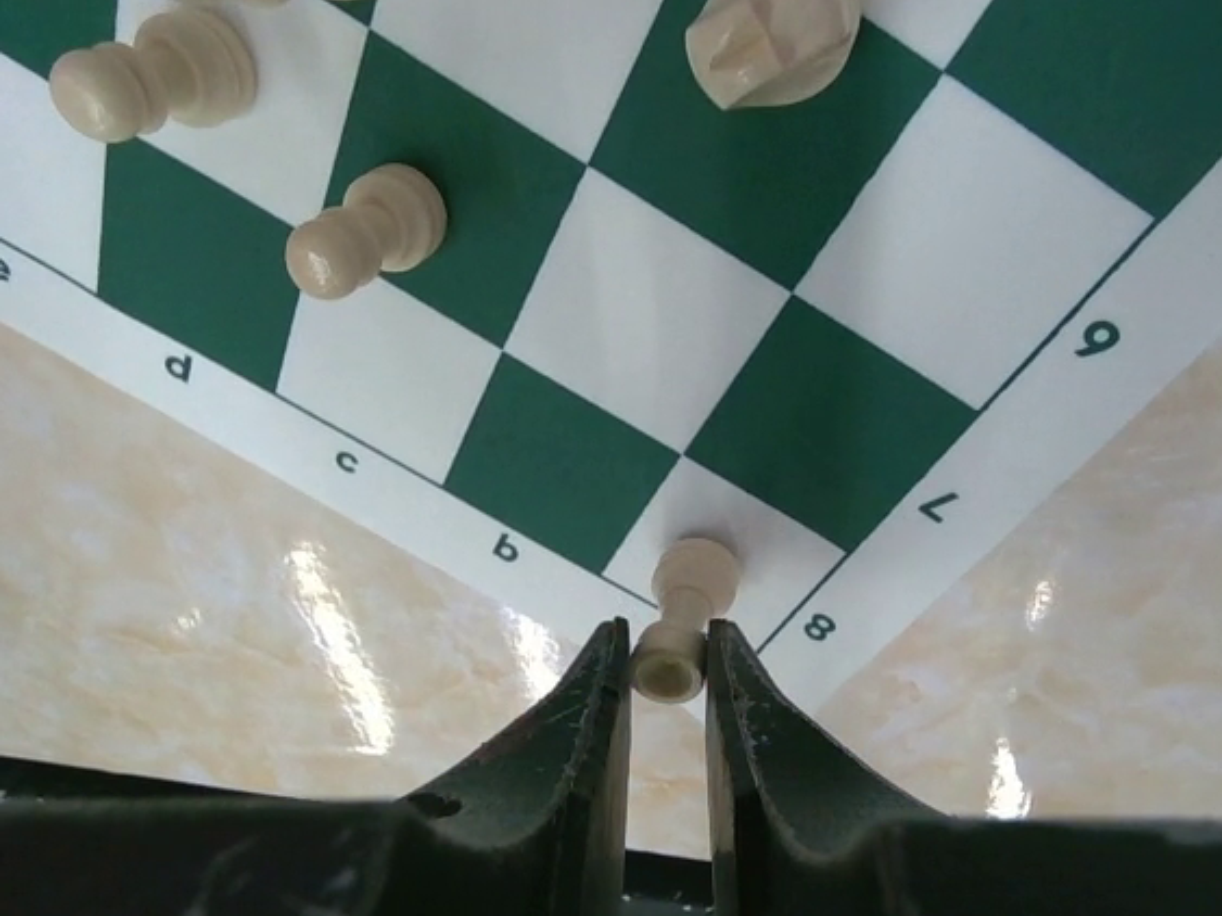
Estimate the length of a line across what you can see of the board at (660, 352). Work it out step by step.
Real size ≈ 21.3 cm
Edges: (59, 352), (1199, 352)
Size in the image = 1199 - 59 = 1140 px
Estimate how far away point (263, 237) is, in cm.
14.9
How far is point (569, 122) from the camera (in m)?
0.127
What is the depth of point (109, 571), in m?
0.216
